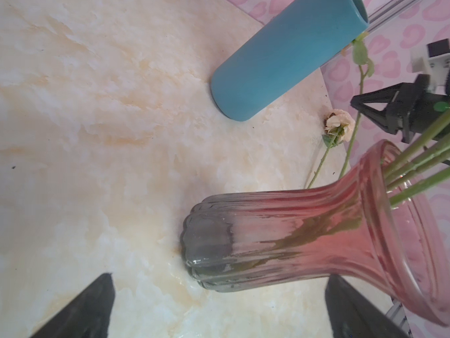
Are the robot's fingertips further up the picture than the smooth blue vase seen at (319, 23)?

no

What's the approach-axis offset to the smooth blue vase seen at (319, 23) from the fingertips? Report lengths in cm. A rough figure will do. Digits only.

22

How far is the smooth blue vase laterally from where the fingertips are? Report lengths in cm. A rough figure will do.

right: 12

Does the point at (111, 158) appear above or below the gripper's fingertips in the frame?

above

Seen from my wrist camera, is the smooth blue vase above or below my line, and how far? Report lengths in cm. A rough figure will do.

up: 10

